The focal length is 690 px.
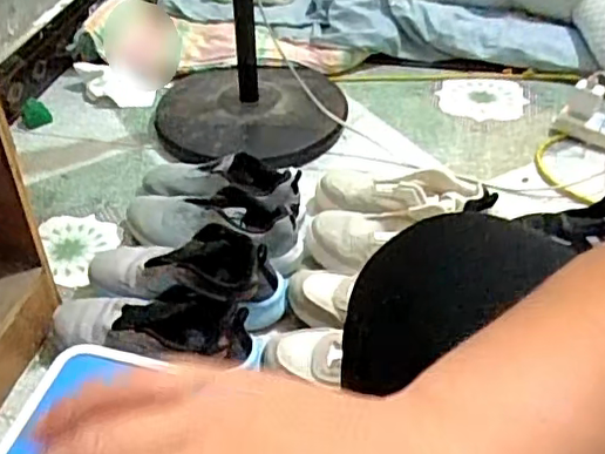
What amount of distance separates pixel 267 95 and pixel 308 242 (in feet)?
1.287

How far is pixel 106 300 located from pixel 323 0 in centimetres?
85.8

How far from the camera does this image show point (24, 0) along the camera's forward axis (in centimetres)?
135.3

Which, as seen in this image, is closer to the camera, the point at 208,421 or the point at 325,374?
the point at 208,421

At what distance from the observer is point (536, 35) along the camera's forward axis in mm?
1356

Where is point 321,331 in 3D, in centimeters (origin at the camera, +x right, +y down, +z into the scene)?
(2.2, 12.9, 86.6)

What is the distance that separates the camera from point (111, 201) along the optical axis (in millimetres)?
1174

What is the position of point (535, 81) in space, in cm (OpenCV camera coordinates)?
(43.9, -27.8, 137.5)

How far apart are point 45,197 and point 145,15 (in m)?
0.593

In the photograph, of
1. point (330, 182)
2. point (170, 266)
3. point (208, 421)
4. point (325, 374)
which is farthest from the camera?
point (330, 182)

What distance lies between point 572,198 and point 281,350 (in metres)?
0.560

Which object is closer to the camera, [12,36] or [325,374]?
[325,374]

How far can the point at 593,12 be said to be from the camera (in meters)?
1.319

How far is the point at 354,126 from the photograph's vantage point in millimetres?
1259

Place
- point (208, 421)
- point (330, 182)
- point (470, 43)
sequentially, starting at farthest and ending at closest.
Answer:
point (470, 43), point (330, 182), point (208, 421)

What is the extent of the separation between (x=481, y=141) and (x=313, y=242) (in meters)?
0.400

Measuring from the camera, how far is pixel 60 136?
1.333 m

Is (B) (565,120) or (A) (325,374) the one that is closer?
(A) (325,374)

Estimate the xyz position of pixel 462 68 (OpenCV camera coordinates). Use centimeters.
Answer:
(30.8, -30.9, 138.6)

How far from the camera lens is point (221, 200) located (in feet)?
3.422

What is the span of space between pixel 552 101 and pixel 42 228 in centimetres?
94.9

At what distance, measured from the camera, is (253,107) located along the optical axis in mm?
1279

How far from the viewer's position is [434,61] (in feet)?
4.730
